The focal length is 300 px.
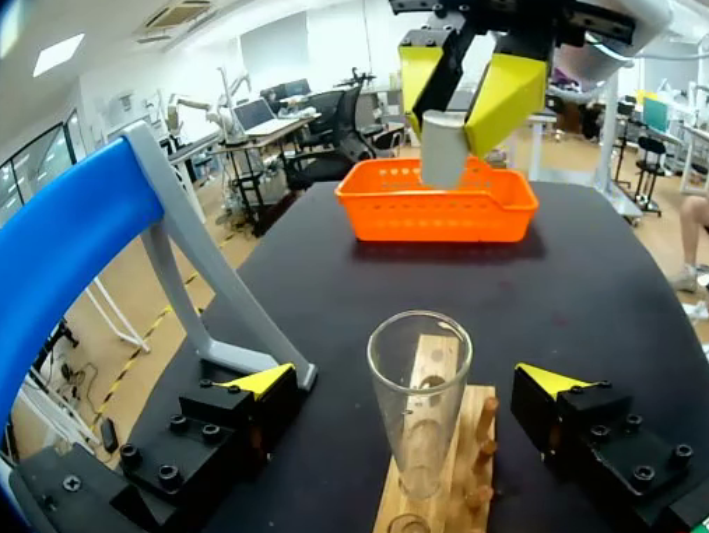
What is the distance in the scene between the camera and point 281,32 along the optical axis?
426.1cm

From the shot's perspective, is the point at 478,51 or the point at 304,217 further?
the point at 478,51

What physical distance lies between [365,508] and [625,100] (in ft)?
17.99

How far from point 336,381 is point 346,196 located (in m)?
0.25

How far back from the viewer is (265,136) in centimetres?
178.8

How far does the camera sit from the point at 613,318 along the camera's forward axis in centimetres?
24.9

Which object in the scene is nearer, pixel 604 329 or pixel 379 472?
pixel 379 472

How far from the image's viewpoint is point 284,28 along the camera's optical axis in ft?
13.75

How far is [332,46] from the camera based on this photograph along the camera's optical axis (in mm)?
4224

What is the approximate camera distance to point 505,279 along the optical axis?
345 mm

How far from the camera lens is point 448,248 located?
1.371 feet

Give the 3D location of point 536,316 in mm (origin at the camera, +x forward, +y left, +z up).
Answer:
(287, -203, -59)

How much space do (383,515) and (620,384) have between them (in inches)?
9.90

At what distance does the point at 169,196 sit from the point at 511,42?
0.22 meters

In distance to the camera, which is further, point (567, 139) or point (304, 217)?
point (567, 139)

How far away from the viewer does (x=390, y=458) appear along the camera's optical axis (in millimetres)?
210

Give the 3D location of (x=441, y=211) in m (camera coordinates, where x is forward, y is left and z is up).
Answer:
(0.392, -0.118, 0.076)
